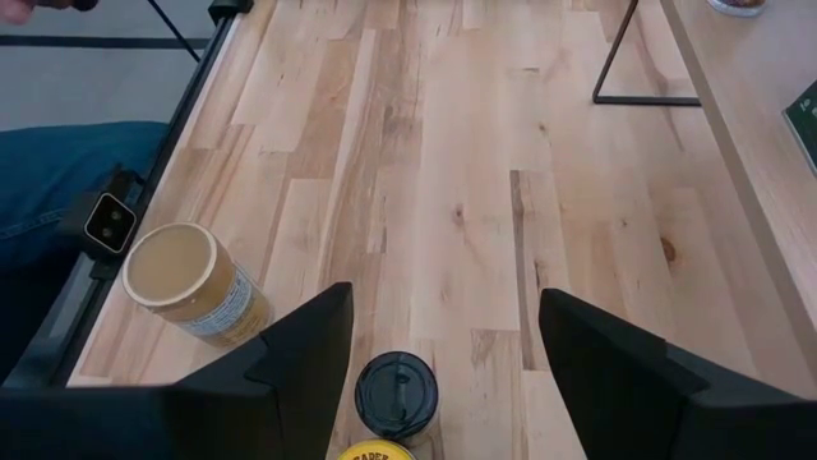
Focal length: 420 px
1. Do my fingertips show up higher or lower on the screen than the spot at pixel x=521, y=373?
In the camera image, the fingertips appear higher than the spot at pixel x=521, y=373.
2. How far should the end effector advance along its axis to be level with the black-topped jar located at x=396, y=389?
7.9 centimeters along the approach axis.
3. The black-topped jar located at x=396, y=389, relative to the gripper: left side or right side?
Left, I think.
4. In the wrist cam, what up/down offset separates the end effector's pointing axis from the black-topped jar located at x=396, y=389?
Target offset 9.8 centimeters down.
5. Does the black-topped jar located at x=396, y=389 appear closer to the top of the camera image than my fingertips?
No.
